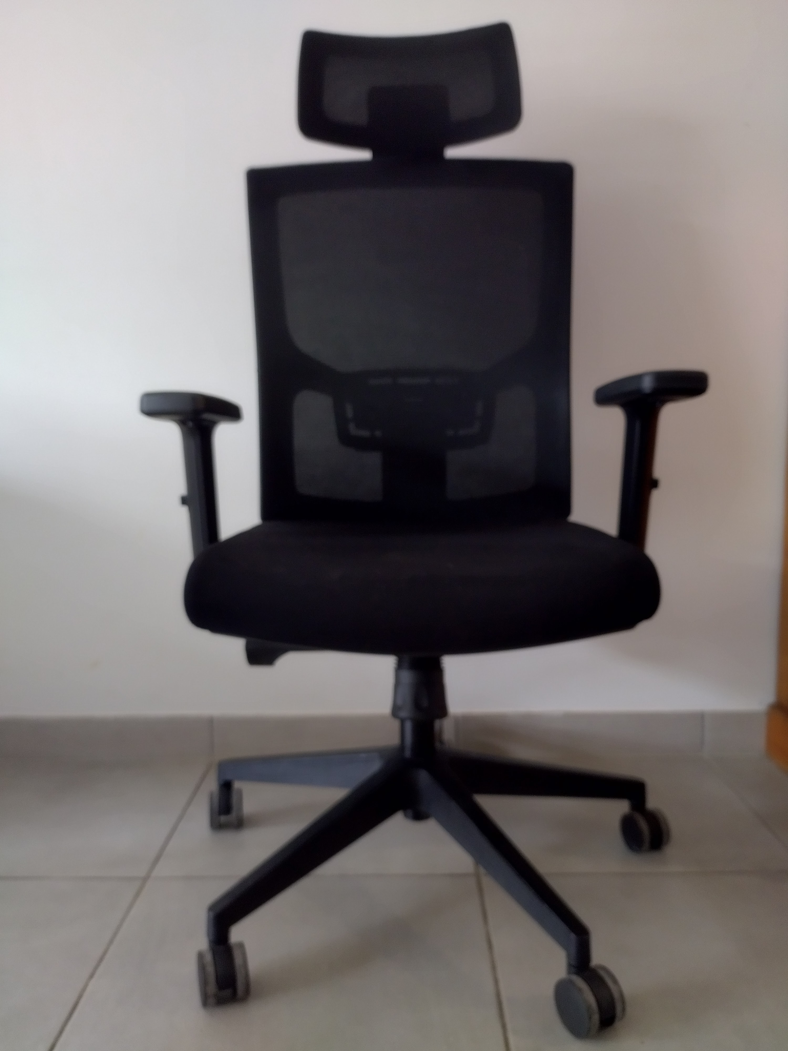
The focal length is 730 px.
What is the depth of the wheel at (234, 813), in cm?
111.7
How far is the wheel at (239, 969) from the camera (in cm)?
77.3
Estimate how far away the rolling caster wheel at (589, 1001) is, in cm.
72.8
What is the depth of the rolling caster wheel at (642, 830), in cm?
104.2
